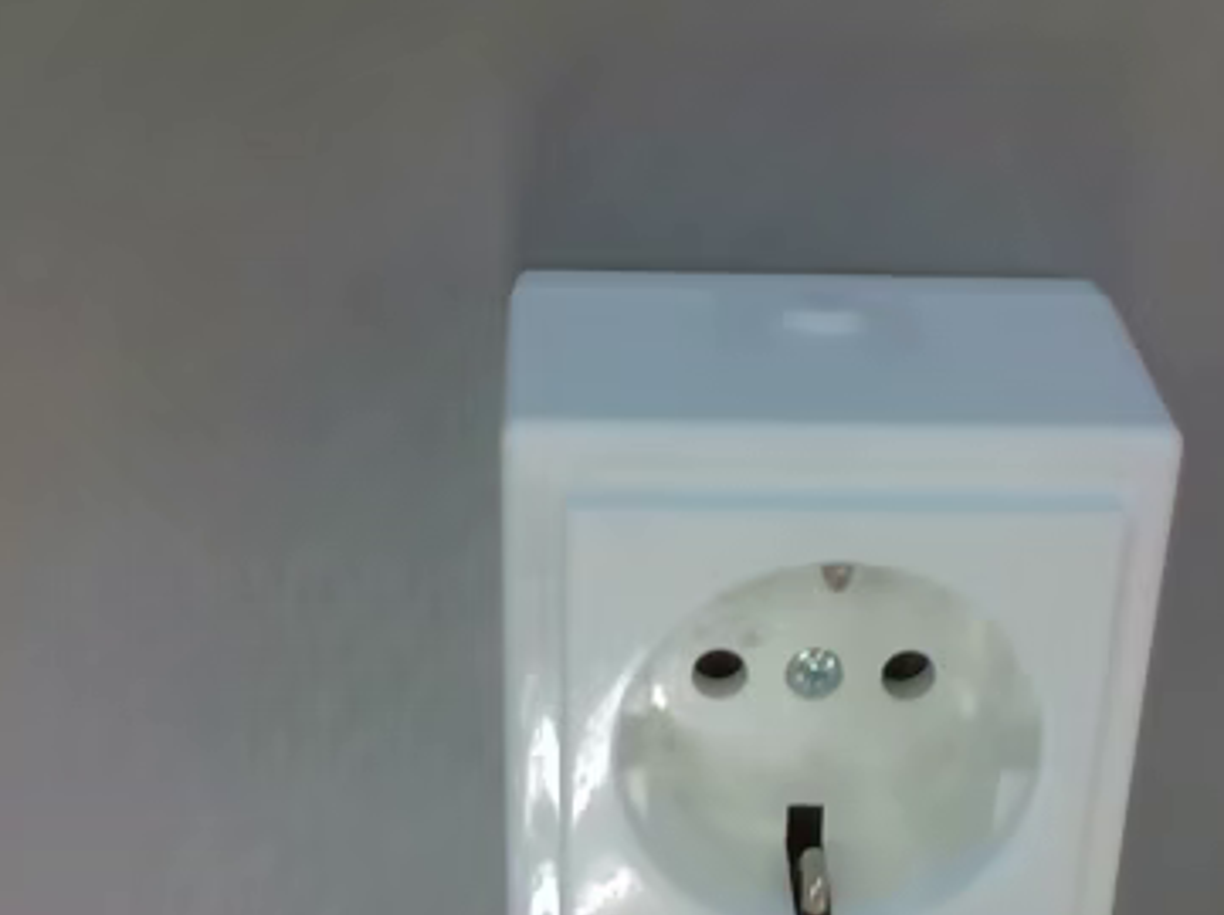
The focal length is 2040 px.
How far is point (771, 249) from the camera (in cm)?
22.1
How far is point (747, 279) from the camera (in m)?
0.219
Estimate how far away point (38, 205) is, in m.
0.216
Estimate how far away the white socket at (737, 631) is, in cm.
18.8
